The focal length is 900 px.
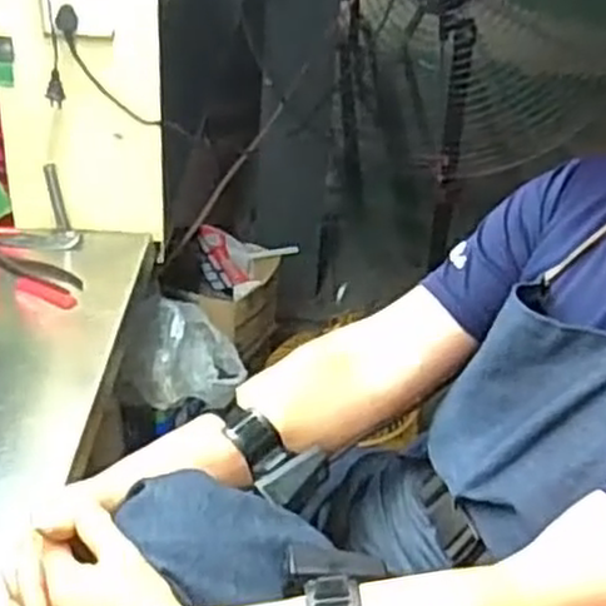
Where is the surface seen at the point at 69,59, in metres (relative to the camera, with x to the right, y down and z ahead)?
(-0.315, -0.329, 1.228)

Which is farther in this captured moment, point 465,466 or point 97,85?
point 97,85

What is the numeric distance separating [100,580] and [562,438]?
1.152ft

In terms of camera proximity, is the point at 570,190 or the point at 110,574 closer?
the point at 110,574

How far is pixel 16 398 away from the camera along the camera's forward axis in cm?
110.7

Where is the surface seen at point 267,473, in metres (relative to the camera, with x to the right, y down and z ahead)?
(-0.029, 0.139, 0.733)

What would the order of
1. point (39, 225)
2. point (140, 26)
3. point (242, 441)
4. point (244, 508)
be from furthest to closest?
point (39, 225), point (140, 26), point (242, 441), point (244, 508)

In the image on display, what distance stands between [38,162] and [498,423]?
0.864 m

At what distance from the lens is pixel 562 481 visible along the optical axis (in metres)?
0.661

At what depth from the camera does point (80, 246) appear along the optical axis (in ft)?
4.565

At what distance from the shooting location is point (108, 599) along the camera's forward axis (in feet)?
1.930

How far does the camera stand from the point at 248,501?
67.4 centimetres

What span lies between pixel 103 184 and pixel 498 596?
0.952 meters

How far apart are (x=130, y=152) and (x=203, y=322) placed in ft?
1.330

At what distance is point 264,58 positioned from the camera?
83.18 inches

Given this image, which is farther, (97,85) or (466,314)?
(97,85)

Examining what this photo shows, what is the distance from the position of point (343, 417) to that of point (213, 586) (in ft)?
0.667

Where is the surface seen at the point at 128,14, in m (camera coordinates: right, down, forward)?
(-0.233, -0.387, 1.214)

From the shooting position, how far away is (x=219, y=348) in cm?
166.0

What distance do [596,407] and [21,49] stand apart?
0.933m

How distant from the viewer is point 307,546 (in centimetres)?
64.6

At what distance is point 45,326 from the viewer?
1292 millimetres

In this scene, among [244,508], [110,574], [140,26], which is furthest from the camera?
[140,26]
